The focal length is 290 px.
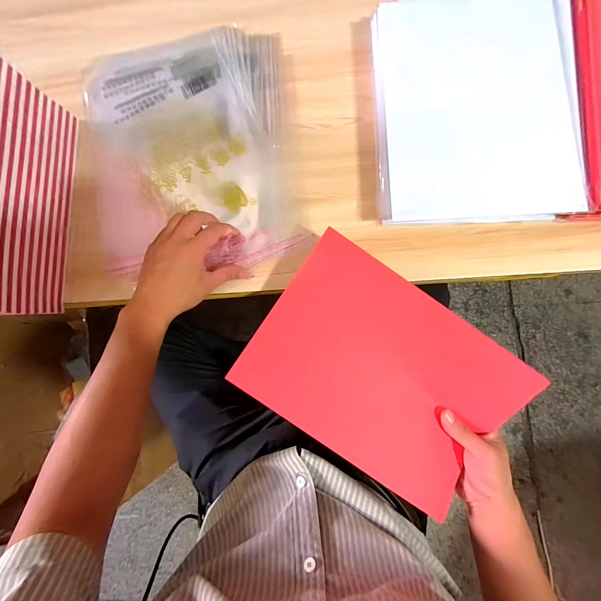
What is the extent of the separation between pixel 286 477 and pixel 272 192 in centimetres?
36.5

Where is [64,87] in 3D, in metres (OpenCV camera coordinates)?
(-0.525, -0.475, 0.642)

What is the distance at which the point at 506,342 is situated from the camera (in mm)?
1078

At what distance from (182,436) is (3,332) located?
2.425ft

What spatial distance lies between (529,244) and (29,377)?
132.5 cm

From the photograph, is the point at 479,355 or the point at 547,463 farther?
the point at 547,463

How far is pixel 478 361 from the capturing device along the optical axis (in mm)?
332

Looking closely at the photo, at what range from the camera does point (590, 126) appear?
0.334 metres

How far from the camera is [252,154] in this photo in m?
0.404

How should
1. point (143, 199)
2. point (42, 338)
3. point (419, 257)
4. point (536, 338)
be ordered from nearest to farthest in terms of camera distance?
point (419, 257) < point (143, 199) < point (42, 338) < point (536, 338)

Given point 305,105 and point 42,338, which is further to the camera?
point 42,338

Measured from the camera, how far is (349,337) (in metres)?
0.352

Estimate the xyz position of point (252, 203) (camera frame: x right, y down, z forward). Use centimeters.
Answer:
(-6.6, -13.3, 39.5)

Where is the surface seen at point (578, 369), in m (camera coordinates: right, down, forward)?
(1.021, 0.252, 1.059)

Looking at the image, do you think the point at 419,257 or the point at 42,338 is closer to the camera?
the point at 419,257

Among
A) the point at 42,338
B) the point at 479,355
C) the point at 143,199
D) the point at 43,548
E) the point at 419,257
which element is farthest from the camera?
the point at 42,338

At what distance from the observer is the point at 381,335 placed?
35.0cm

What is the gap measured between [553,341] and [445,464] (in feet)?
3.472

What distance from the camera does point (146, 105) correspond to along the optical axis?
0.427m

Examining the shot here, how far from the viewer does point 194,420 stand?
49.8cm

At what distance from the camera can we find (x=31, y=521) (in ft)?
0.863

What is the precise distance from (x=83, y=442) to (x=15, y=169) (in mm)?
330

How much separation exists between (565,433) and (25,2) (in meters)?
1.843
